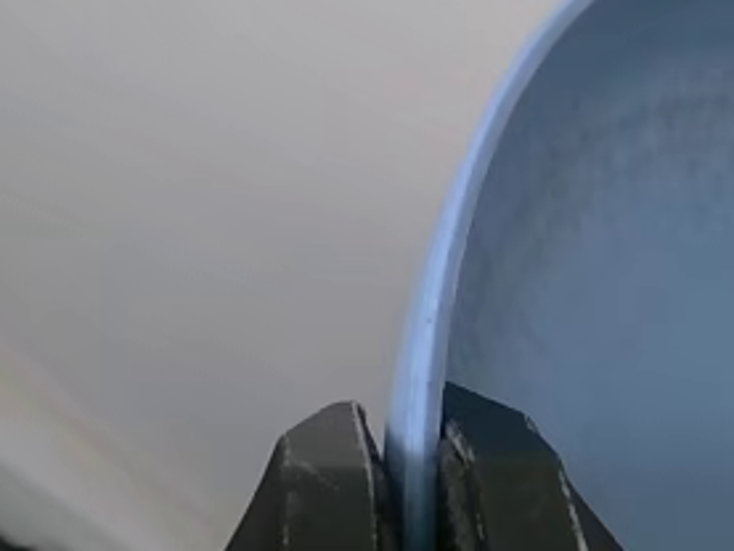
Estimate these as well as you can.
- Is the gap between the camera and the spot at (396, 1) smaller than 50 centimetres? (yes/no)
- No.
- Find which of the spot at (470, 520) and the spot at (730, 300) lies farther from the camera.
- The spot at (730, 300).
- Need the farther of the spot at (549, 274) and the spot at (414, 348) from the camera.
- The spot at (549, 274).
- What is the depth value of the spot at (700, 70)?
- 14.9 centimetres.
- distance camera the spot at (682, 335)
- 14.9 centimetres.
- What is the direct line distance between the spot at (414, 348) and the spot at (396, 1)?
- 77.2 centimetres.
